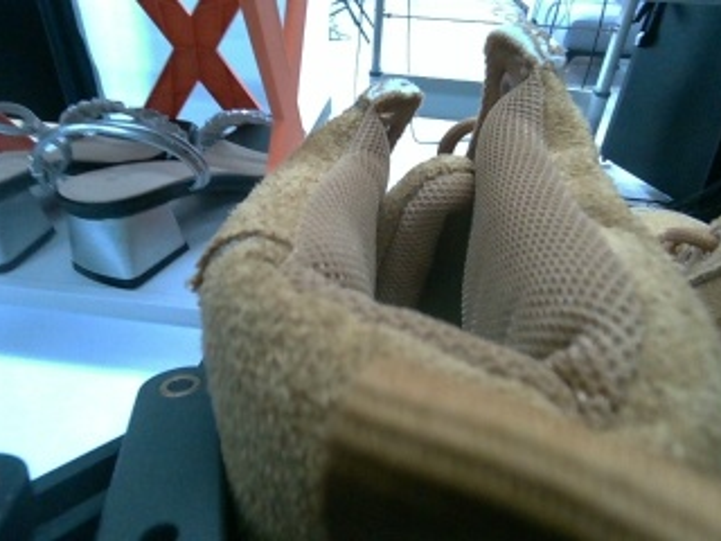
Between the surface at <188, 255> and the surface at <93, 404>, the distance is 107 mm.
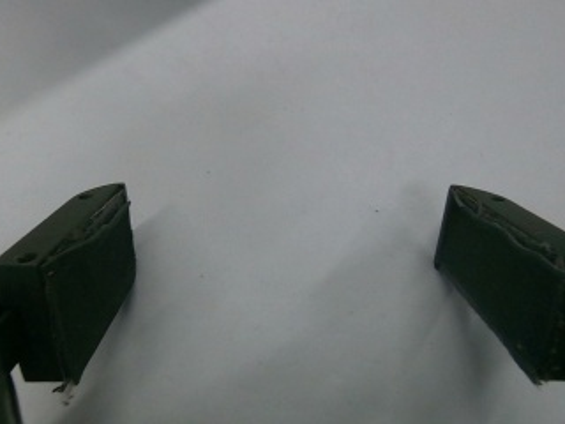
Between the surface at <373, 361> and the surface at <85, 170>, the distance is 95 mm.
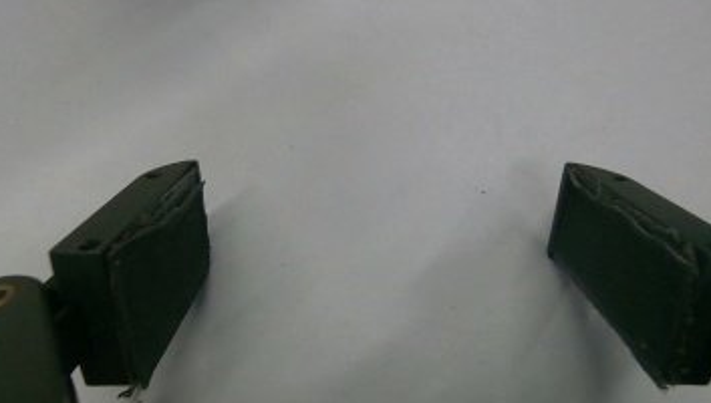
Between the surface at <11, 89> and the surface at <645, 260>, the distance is 156 mm.
